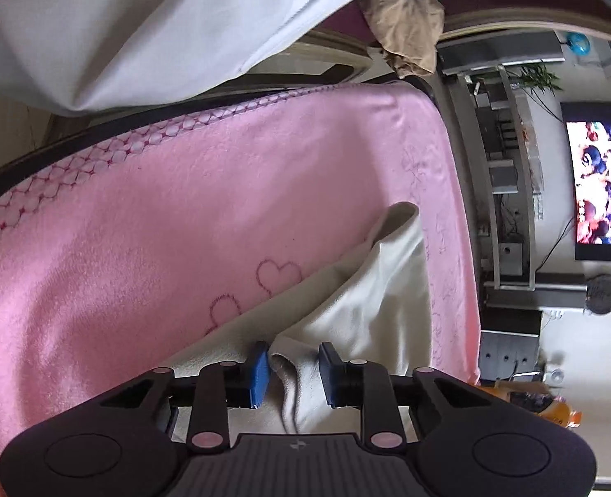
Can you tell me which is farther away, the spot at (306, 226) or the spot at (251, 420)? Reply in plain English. My answer is the spot at (306, 226).
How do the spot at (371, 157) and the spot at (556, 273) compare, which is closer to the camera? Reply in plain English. Pretty sure it's the spot at (371, 157).
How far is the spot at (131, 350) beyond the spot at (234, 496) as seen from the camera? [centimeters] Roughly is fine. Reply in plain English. Just about 8 cm.
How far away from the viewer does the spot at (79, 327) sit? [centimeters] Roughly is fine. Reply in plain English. Roughly 10 cm.
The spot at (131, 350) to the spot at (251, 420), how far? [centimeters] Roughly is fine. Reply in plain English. Around 7 cm, point to point.
